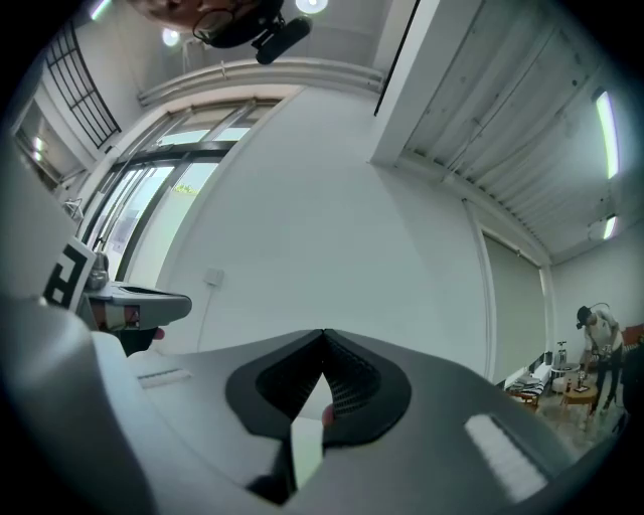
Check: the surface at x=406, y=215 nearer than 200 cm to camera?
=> Yes.
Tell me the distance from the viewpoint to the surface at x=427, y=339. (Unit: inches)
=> About 27.7 in.
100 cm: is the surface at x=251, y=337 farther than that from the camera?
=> No.
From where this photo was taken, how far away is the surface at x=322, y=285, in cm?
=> That's 74.1 cm.
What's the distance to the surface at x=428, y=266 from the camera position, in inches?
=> I'd estimate 34.1 in.
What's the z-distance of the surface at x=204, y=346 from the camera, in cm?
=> It's roughly 55.5 cm from the lens.
